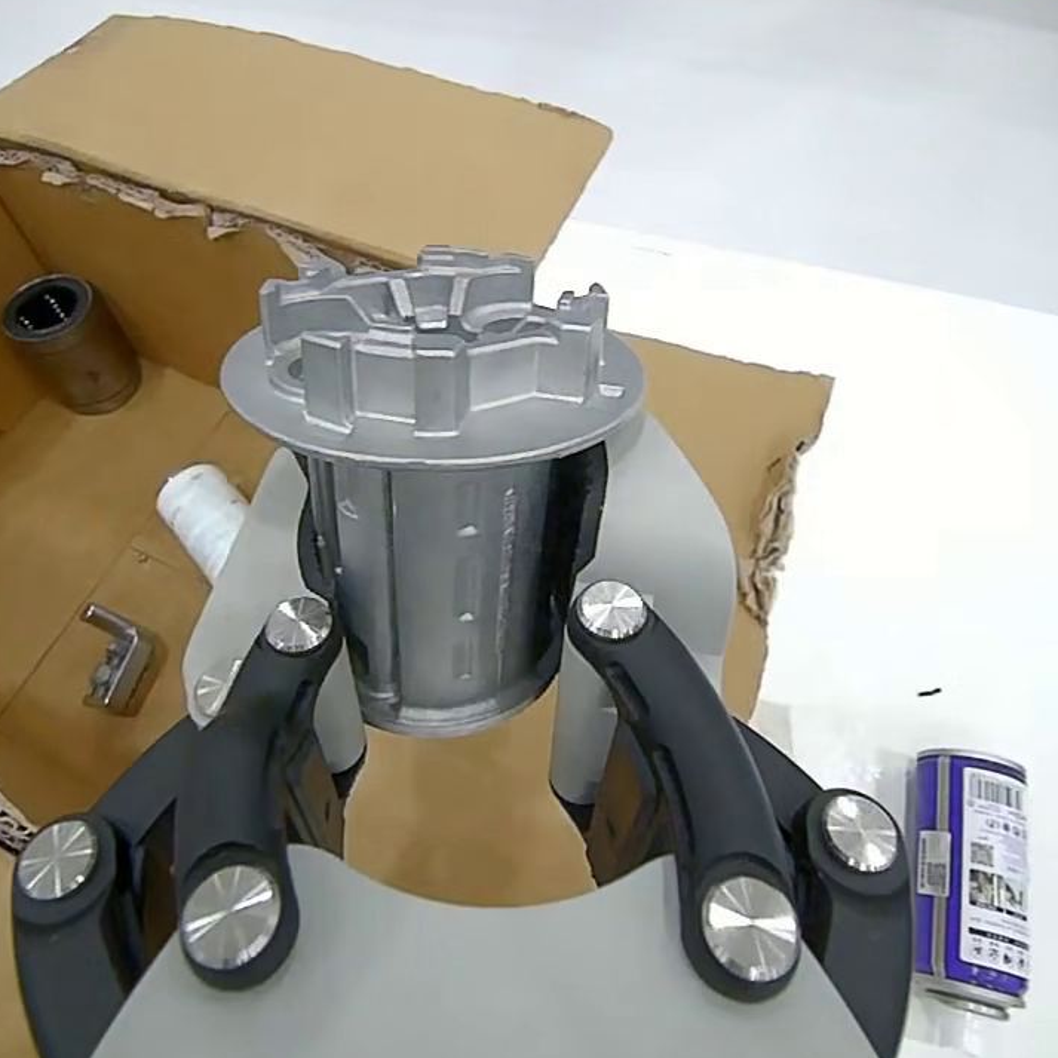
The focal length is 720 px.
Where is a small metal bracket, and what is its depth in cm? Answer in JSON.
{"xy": [116, 658], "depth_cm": 34.7}
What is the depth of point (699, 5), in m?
2.050
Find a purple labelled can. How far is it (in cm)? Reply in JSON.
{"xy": [971, 877], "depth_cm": 27.6}
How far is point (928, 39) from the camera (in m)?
1.963
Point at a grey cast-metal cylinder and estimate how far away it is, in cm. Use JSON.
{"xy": [438, 447], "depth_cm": 8.6}
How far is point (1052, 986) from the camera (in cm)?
28.5
